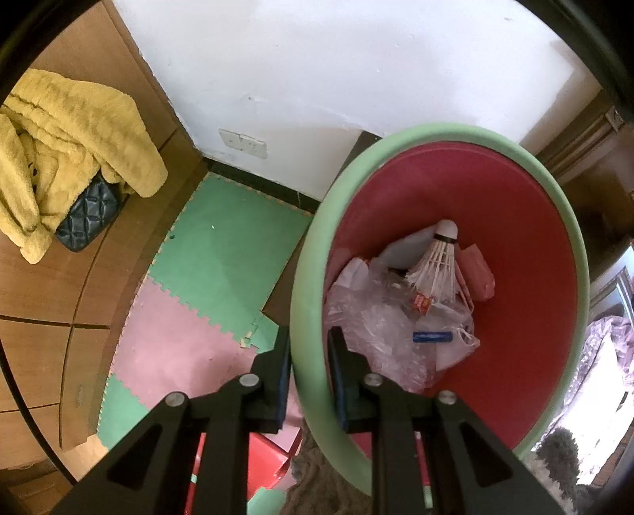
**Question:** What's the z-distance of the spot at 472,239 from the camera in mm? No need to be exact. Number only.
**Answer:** 231

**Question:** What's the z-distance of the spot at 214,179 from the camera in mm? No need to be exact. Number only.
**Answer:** 957

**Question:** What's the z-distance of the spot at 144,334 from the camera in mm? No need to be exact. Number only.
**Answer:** 841

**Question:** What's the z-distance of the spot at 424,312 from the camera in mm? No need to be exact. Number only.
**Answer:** 231

